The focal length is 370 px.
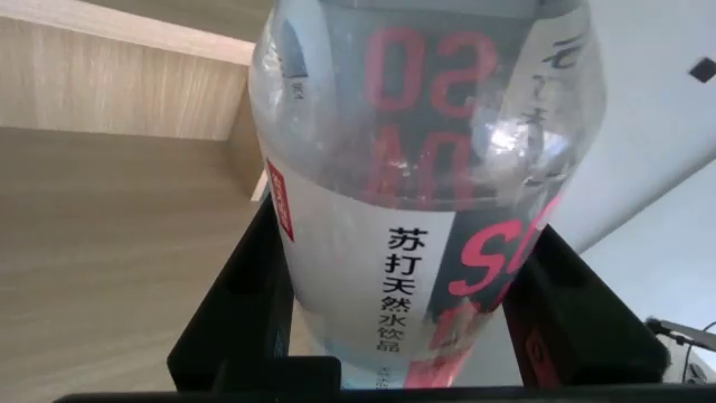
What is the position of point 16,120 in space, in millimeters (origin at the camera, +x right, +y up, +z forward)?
(-438, 104, 465)

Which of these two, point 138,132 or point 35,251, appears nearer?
point 35,251

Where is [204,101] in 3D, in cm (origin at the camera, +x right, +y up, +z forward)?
(-23.6, 15.5, 56.3)

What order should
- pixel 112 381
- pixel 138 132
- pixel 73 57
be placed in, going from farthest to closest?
pixel 138 132, pixel 73 57, pixel 112 381

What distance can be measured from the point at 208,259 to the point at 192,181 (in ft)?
0.481

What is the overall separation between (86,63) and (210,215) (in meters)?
0.245

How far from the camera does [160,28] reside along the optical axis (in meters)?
0.314

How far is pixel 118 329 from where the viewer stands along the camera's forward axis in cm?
37.8

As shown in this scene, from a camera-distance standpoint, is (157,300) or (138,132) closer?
(157,300)

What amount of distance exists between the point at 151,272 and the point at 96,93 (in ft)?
0.836

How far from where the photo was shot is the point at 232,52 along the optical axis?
1.142 feet

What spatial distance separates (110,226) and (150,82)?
20.5cm

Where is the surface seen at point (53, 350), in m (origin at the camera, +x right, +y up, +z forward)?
(-0.286, -0.142, 0.340)

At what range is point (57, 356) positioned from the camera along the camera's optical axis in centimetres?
33.9

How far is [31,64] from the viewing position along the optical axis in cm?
42.3

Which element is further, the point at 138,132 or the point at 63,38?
the point at 138,132

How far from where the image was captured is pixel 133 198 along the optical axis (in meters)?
0.497

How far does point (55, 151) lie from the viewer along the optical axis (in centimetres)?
48.4

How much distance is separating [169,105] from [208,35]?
25.8 cm

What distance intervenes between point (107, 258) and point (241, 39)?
29.8 cm

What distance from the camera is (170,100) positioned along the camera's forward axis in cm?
53.6

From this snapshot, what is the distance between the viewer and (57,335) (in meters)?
0.351

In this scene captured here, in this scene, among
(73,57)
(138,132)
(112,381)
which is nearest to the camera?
(112,381)
